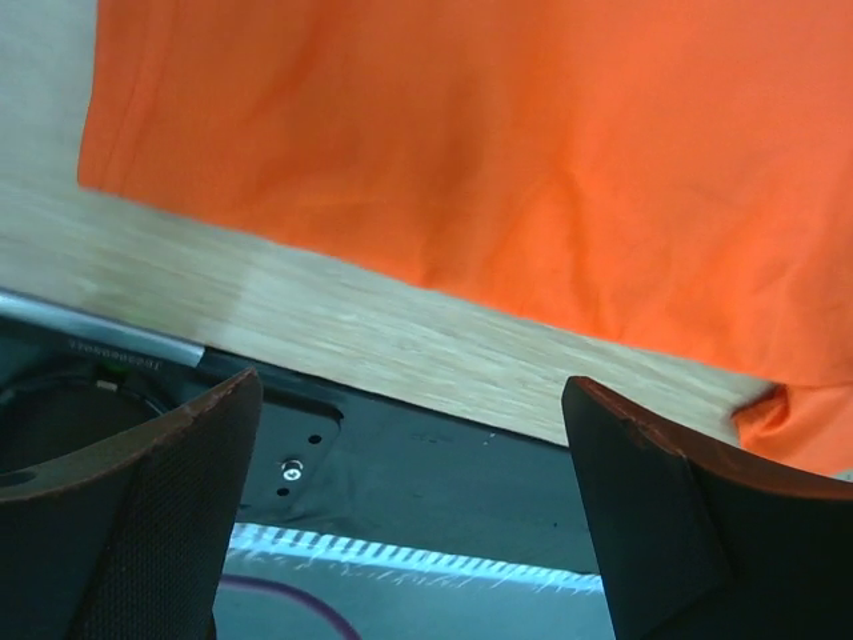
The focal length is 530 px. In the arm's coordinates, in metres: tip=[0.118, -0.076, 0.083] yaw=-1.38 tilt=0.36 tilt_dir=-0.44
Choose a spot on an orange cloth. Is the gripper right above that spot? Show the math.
Orange cloth: at (611, 170)
Where the gripper would land: (377, 269)
Gap right in the picture: about 0.096 m
Gap up in the picture: about 0.033 m
Picture right, in the arm's axes = (cos(yaw), sin(yaw)) = (cos(-1.38), sin(-1.38)) = (0.190, -0.982)
Picture up, in the arm's axes = (-sin(yaw), cos(yaw)) = (0.982, 0.190)
Move = gap right * picture right + gap up * picture up = 0.096 * (0.190, -0.982) + 0.033 * (0.982, 0.190) = (0.051, -0.088) m
Goal = tip + move = (0.118, -0.076) + (0.051, -0.088) = (0.169, -0.164) m
Distance to move = sqrt(0.051^2 + (-0.088)^2) = 0.102 m
Lined up (within 0.02 m)? 0.102 >= 0.02, so no
